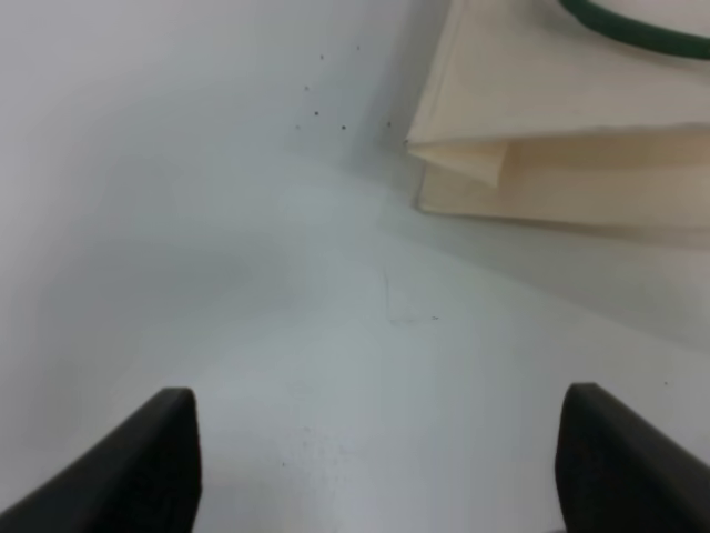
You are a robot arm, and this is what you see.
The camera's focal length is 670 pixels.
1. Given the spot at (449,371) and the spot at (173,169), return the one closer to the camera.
spot at (449,371)
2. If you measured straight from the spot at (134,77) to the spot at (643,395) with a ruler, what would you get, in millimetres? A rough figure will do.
382
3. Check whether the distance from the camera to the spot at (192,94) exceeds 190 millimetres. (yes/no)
yes
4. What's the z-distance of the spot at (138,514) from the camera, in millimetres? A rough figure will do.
95
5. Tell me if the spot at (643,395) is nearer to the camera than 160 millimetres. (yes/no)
no
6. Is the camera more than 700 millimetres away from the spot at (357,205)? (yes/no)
no
